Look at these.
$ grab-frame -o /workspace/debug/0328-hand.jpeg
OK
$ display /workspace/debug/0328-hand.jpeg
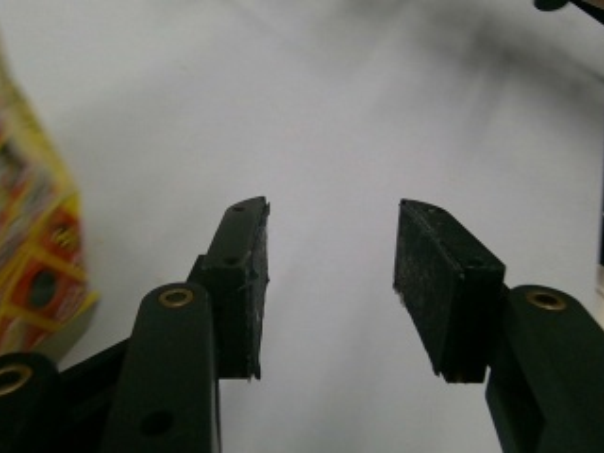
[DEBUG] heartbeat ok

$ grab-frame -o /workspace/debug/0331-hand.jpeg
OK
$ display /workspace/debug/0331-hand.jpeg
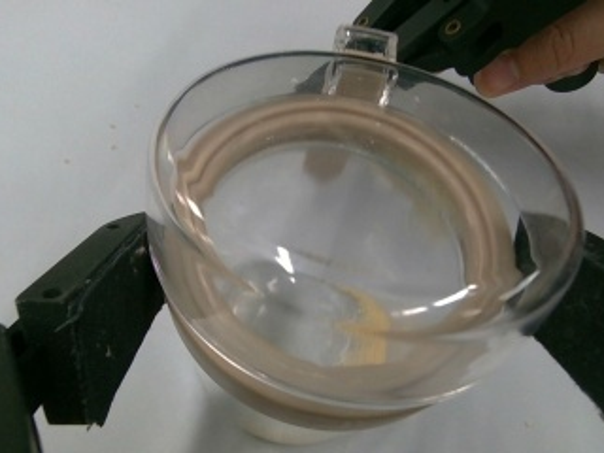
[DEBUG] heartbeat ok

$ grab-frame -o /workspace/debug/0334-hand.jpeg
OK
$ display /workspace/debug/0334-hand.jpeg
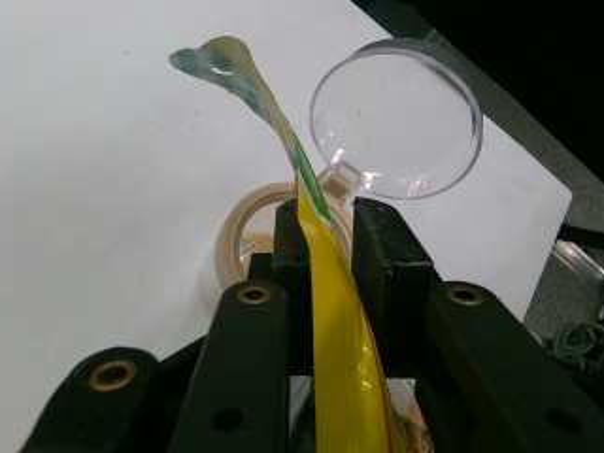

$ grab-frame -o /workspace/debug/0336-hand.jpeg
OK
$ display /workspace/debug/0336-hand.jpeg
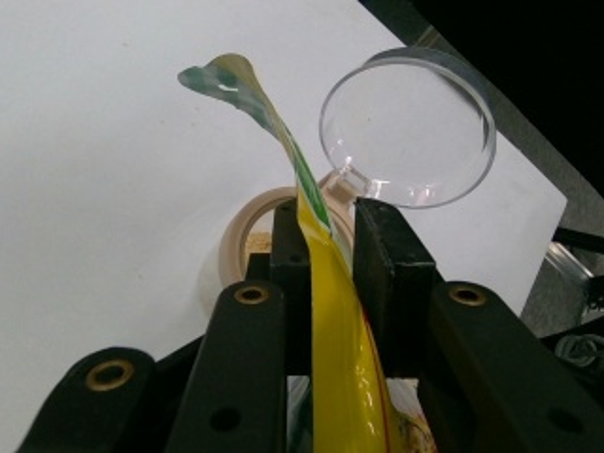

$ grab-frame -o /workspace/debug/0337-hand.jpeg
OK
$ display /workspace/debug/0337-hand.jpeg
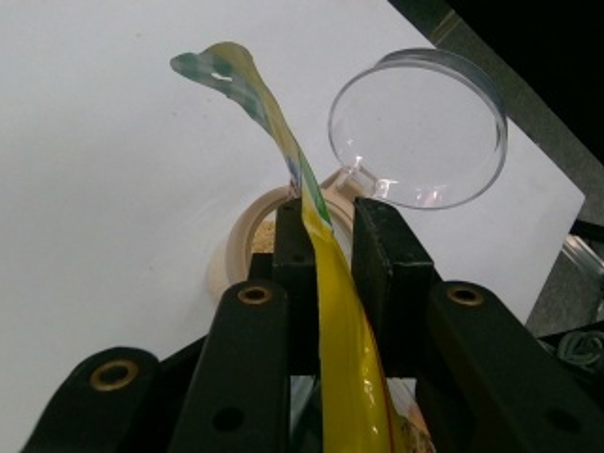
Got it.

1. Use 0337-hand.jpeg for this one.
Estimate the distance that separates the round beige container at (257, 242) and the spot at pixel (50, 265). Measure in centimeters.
14.1 centimetres
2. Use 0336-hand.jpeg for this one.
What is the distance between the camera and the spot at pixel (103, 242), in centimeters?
26.4 centimetres
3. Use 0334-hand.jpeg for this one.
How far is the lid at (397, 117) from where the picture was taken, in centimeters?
19.7 centimetres
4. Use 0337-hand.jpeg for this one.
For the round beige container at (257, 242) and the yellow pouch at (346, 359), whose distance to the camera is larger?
The round beige container
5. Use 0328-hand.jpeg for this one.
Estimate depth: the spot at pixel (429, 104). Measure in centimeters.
27.2 centimetres
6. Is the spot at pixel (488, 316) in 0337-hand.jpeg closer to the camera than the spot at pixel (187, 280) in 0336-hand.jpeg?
Yes
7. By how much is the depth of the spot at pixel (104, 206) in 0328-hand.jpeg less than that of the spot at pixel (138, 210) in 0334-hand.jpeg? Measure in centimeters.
11.3 centimetres
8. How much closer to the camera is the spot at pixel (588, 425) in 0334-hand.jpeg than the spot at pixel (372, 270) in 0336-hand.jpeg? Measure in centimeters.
3.9 centimetres
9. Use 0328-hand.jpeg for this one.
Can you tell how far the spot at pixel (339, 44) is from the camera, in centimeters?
26.7 centimetres
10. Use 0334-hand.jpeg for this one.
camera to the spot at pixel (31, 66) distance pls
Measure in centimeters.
28.9 centimetres
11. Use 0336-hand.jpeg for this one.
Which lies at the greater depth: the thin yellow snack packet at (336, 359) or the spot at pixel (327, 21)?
The spot at pixel (327, 21)
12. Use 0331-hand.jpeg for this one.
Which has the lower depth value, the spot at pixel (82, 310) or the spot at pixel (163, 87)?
The spot at pixel (82, 310)
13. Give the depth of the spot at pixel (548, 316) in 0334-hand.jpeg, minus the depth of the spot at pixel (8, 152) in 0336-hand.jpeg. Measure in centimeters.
107.9 centimetres
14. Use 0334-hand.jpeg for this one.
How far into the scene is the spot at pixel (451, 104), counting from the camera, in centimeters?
17.6 centimetres
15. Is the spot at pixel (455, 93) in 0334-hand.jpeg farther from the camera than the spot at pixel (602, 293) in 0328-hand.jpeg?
No
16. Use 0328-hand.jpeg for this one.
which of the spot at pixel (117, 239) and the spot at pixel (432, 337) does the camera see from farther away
The spot at pixel (117, 239)
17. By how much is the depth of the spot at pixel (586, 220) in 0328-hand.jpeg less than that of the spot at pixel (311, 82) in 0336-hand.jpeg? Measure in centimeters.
9.0 centimetres
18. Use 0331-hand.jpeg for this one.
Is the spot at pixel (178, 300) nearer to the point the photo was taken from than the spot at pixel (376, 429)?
Yes
